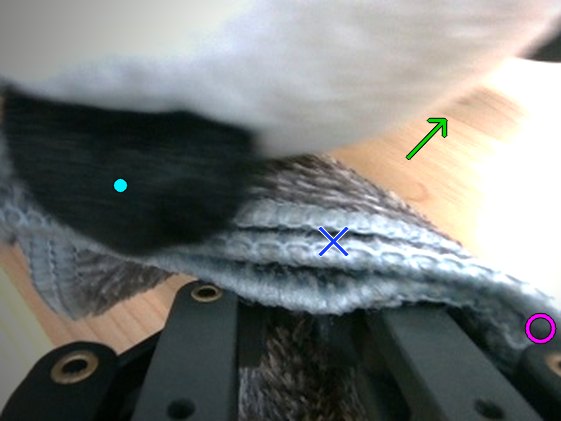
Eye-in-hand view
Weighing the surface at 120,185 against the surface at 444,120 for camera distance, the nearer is the surface at 120,185.
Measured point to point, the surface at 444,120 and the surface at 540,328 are 143mm apart.
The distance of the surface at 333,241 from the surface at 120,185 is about 38mm.
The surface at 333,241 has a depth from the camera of 71mm.
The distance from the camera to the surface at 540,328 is 68mm.
